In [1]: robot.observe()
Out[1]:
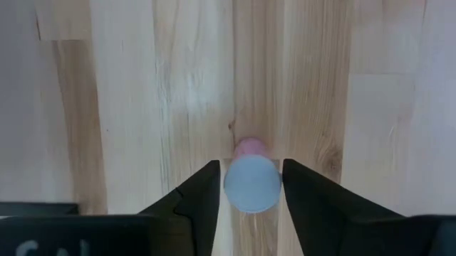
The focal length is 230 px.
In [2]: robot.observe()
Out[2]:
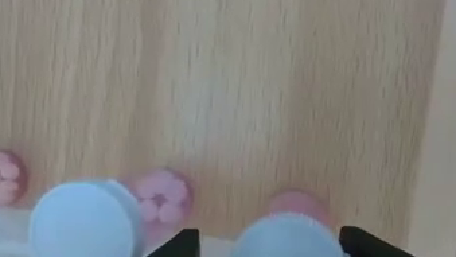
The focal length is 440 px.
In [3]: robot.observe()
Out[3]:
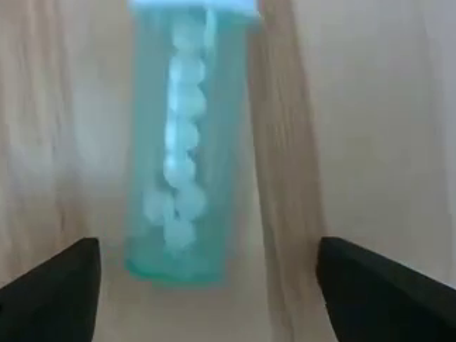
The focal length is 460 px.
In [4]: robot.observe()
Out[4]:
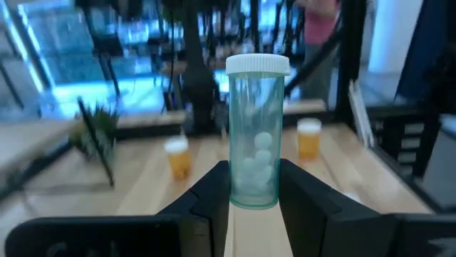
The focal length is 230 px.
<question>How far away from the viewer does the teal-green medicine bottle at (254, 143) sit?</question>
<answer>Looks like 9.3 cm.</answer>
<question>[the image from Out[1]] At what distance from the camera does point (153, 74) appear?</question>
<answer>That's 16.0 cm.</answer>
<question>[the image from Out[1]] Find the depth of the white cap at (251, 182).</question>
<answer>Around 10.3 cm.</answer>
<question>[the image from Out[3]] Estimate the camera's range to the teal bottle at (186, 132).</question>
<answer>10.4 cm, roughly.</answer>
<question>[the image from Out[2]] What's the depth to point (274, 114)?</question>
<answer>It's 15.1 cm away.</answer>
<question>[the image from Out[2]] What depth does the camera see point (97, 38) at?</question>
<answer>Somewhere near 16.2 cm.</answer>
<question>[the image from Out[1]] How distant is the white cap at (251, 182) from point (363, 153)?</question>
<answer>10.2 cm or so.</answer>
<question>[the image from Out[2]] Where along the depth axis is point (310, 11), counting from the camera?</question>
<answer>The camera is 15.0 cm from point (310, 11).</answer>
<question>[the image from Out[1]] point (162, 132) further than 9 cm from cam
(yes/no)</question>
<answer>Yes</answer>
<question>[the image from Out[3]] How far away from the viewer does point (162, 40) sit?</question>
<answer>I'd estimate 10.3 cm.</answer>
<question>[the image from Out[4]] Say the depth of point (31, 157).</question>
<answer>28.6 cm from the camera.</answer>
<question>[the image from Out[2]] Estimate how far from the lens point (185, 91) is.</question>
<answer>Point (185, 91) sits about 15.6 cm away.</answer>
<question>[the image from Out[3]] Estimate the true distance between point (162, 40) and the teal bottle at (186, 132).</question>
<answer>The distance is about 2.2 cm.</answer>
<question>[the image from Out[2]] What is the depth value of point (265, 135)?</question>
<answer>About 15.2 cm.</answer>
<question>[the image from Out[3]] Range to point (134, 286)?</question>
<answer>Its depth is about 11.5 cm.</answer>
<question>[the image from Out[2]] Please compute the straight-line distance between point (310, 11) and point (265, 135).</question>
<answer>Just about 4.4 cm.</answer>
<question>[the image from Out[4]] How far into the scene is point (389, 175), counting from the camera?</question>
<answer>Estimated at 39.2 cm.</answer>
